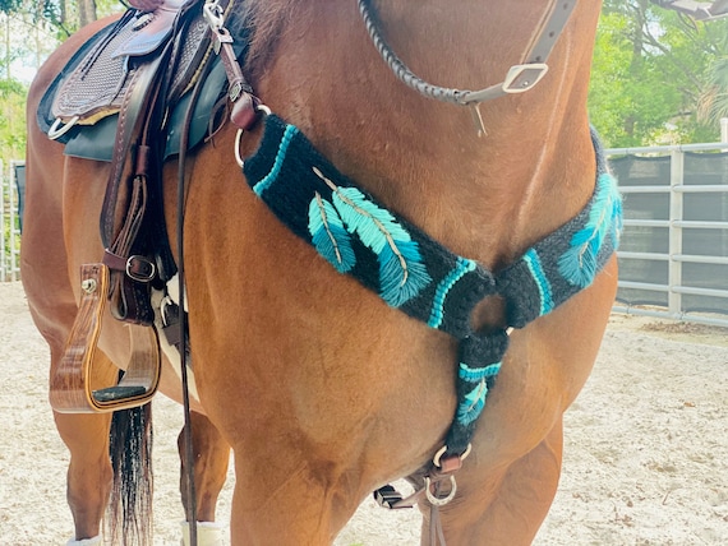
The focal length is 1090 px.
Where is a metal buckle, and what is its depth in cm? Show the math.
Location: (524, 77)
Endpoints: (502, 88), (547, 65)
Span in pixels = sqrt((547 - 502)**2 + (88 - 65)**2) = 51 px
Real span ~ 5.1 cm
Depth = focal length * real span / span in pixels = 1090 * 5.1 / 51 = 109.0 cm
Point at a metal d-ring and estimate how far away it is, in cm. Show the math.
Location: (240, 135)
Endpoints: (235, 161), (263, 105)
Span in pixels = sqrt((263 - 235)**2 + (161 - 105)**2) = 63 px
Real span ~ 7.4 cm
Depth = focal length * real span / span in pixels = 1090 * 7.4 / 63 = 128.0 cm
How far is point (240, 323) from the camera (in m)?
1.29
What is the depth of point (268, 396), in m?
1.28
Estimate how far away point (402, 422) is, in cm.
126.7
